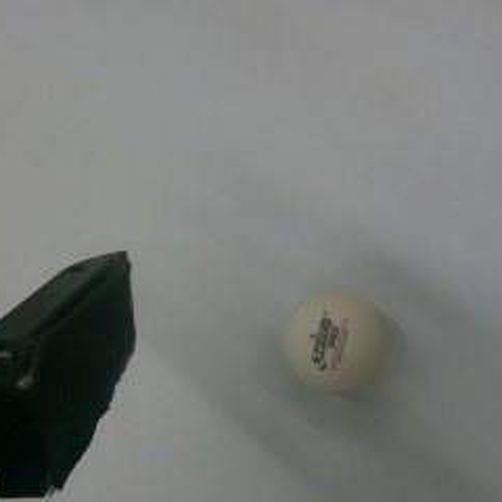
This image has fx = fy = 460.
Prompt: right or left: to end up in the horizontal centre of the frame, which way does the cream-white table tennis ball move?
Response: left

Prompt: Is the cream-white table tennis ball thinner than 9 cm across? Yes or no?
Response: Yes.

